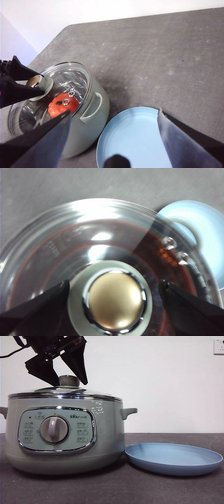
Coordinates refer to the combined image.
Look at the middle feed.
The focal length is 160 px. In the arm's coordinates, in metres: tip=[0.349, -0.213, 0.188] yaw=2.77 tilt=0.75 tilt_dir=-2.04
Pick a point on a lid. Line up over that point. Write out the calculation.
Lid: pixel (105, 238)
Spot straight below the gripper: (114, 284)
Offset right in the picture ~ -0.006 m
Offset up in the picture ~ 0.074 m
Picture right, in the arm's axes = (cos(yaw), sin(yaw)) = (cos(2.77), sin(2.77)) = (-0.932, 0.363)
Picture up, in the arm's axes = (-sin(yaw), cos(yaw)) = (-0.363, -0.932)
Move = offset right * picture right + offset up * picture up = -0.006 * (-0.932, 0.363) + 0.074 * (-0.363, -0.932) = (-0.021, -0.071) m
Goal = tip + move = (0.349, -0.213) + (-0.021, -0.071) = (0.328, -0.284) m
Distance to move = sqrt((-0.021)**2 + (-0.071)**2) = 0.074 m
Lined up already (within 0.02 m)? 0.074 >= 0.02, so no
